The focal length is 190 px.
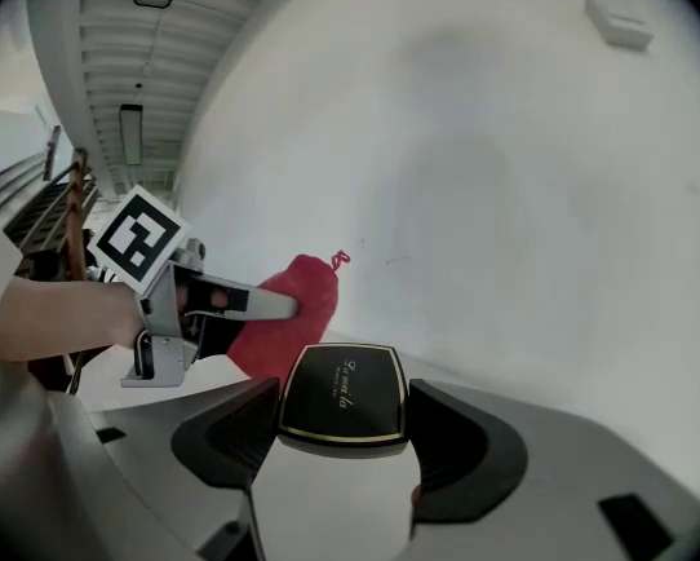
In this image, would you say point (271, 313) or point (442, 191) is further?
point (442, 191)

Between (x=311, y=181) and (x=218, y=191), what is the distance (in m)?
0.783

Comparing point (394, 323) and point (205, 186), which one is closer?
point (394, 323)

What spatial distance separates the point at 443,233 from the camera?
0.934ft

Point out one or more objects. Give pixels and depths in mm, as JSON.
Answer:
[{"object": "cloth", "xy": [282, 345], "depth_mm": 192}]

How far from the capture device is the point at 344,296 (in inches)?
17.21

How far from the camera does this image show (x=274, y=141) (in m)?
0.515

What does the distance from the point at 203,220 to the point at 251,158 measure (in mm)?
838

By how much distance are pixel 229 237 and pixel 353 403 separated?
38.40 inches

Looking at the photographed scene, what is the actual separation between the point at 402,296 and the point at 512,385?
0.243 meters

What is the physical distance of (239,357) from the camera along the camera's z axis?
0.549ft

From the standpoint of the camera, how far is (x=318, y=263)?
0.221 metres

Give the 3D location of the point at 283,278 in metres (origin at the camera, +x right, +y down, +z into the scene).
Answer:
(-0.074, -0.002, 0.210)

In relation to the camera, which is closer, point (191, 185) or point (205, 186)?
point (205, 186)

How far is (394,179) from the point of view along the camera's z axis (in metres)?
0.318

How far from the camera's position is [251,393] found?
0.247 ft

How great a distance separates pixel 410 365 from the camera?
0.326m

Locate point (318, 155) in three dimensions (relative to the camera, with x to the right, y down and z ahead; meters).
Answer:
(-0.075, -0.296, 0.416)
